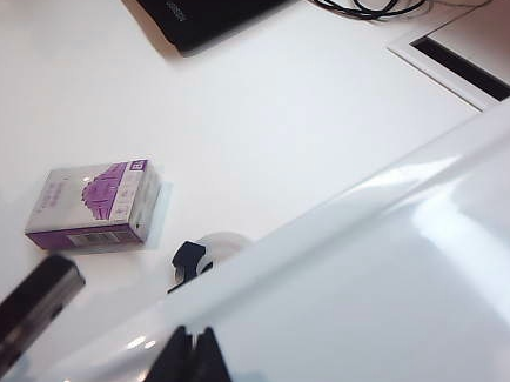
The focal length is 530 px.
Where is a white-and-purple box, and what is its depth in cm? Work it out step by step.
Position in the image: (96, 205)
Edges: (34, 210), (155, 200)
Size in the image = sqrt((155 - 34)^2 + (210 - 200)^2) = 121 px
Physical size: about 8.0 cm
Depth = focal length * physical size / size in the image = 530 * 8.0 / 121 = 35.0 cm
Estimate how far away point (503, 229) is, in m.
0.228
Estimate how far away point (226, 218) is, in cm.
35.0
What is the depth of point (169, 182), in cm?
38.6
